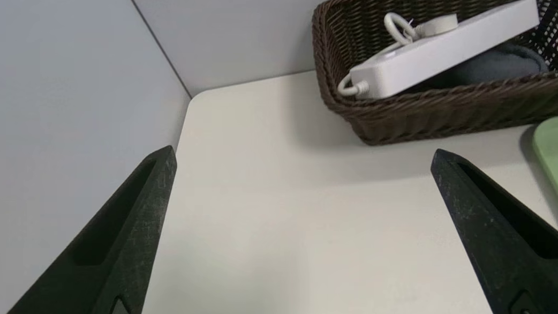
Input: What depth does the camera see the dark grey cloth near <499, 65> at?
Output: Close to 36.1 cm.
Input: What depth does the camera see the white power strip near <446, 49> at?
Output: Close to 33.7 cm.
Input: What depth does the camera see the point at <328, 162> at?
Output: Close to 41.8 cm.
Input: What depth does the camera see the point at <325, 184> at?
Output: Close to 39.9 cm.
